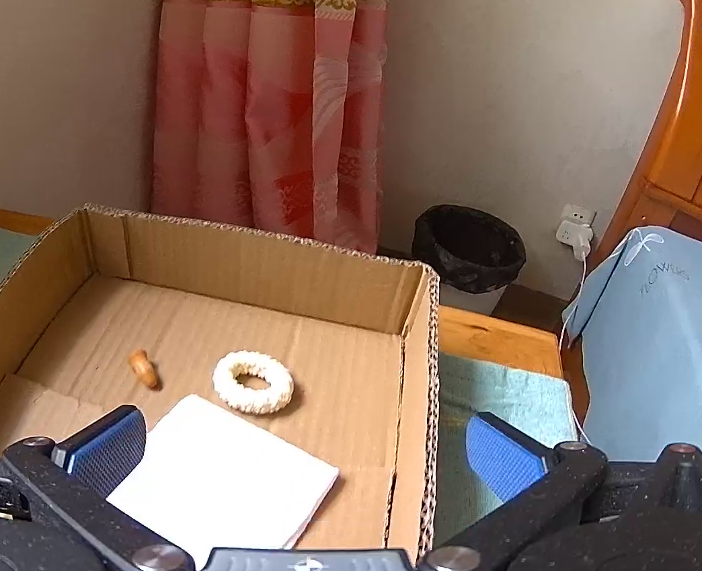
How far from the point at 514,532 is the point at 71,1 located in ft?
2.076

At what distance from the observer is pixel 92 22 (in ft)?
1.650

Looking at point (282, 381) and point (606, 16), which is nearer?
point (282, 381)

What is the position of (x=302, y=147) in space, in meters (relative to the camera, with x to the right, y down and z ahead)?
(-0.073, -0.216, 0.763)

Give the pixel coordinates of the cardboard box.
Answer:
(419,374)

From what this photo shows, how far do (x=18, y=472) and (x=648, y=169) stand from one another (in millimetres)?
1093

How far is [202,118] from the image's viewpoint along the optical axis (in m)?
0.715

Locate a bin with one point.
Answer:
(466,252)

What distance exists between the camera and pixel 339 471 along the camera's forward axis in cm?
25.8

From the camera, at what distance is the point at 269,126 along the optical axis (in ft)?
2.378

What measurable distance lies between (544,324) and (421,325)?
1.049m

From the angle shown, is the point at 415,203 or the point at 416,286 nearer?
the point at 416,286

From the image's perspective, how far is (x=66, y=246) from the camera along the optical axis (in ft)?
1.010

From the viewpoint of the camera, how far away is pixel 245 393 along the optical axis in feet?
0.916

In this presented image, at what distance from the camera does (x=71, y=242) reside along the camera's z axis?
12.32 inches

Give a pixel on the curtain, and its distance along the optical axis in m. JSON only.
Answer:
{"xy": [272, 58], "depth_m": 0.665}

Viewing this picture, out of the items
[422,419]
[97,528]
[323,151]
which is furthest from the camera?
[323,151]

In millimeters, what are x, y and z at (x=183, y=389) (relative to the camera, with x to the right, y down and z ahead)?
(-102, 63, 290)

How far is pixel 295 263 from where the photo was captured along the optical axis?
1.088ft

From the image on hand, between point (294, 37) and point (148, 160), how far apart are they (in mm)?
323
